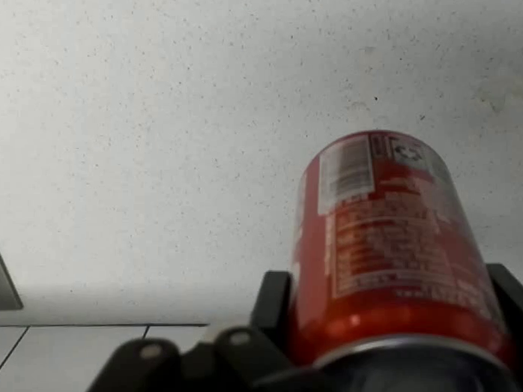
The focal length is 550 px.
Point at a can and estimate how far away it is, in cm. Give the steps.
Position in the image: (385, 228)
Edges: (293, 275), (487, 272)
Size in pixels = sqrt((487 - 293)^2 + (275 - 272)^2) = 194 px
Actual size ≈ 5.1 cm
Distance = focal length * actual size / size in pixels = 550 * 5.1 / 194 = 14.5 cm
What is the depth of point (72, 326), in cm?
86.7
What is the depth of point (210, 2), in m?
0.562
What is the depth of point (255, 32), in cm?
57.4
